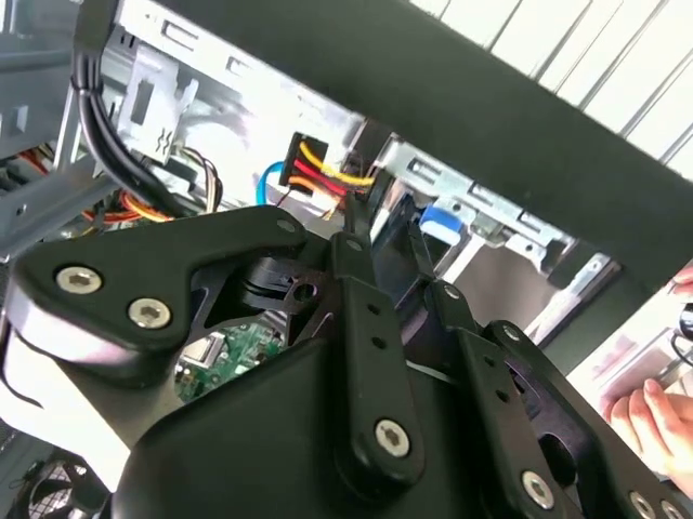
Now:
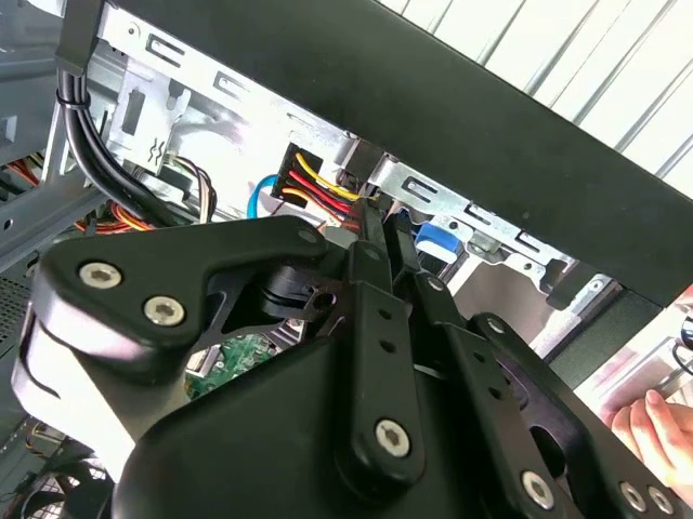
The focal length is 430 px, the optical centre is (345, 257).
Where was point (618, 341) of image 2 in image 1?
[617, 320]
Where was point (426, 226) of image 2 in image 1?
[429, 209]
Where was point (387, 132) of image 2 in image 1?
[393, 114]
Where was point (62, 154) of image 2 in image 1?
[73, 142]
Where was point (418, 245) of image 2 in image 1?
[422, 228]
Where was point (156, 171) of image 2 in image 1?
[163, 161]
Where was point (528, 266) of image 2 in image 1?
[529, 248]
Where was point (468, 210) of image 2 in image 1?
[471, 191]
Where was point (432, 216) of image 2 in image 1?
[436, 198]
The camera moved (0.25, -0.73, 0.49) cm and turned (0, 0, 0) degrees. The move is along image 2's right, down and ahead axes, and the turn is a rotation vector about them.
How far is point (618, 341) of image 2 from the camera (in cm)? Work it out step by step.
Same point in image 1: (617, 320)
Lens distortion: small
Corrected for the turn = (617, 320) rotated by (0, 0, 0) degrees = (617, 320)
Shift in y = 320 - 341 = -21 px
Pixels from centre = 320 - 257 = 63 px
Depth = (focal length · move down - pixels from centre · move ahead) / shift = (430 · (-0.73) - 63 · 0.49) / (-21) = (-313.9 - 30.87) / (-21) = -344.77 / (-21) = 16.4 cm
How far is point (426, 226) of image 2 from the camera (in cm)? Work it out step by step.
Same point in image 1: (429, 209)
Lens distortion: small
Corrected for the turn = (429, 209) rotated by (0, 0, 0) degrees = (429, 209)
Shift in y = 209 - 226 = -17 px
Pixels from centre = 209 - 257 = -48 px
Depth = (focal length · move down - pixels from centre · move ahead) / shift = (430 · (-0.73) - (-48) · 0.49) / (-17) = (-313.9 - (-23.52)) / (-17) = -290.38 / (-17) = 17.1 cm
